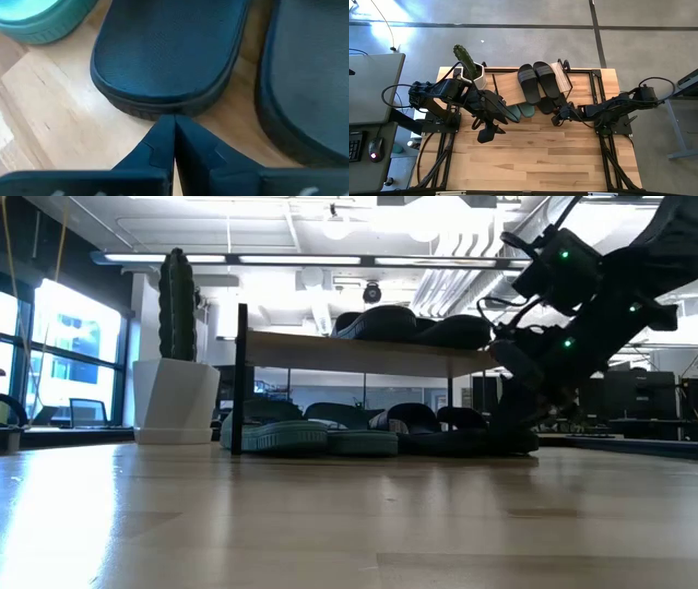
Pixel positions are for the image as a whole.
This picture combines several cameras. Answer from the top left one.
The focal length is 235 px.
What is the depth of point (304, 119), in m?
0.092
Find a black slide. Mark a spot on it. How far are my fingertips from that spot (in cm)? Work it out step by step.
Where the fingertips would meet: at (176, 120), depth ≈ 10.9 cm
Black slide: at (179, 36), depth ≈ 12.0 cm
Forward = object depth − fingertip depth = 12.0 − 10.9 = 1.1 cm
Right of the fingertips ≈ 0.3 cm
Down from the fingertips ≈ -4.1 cm
Total distance = √(forward² + right² + down²) = √(1.1² + 0.3² + (-4.1)²) = 4.3 cm
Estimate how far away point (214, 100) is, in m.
0.115
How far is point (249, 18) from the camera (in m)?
0.151
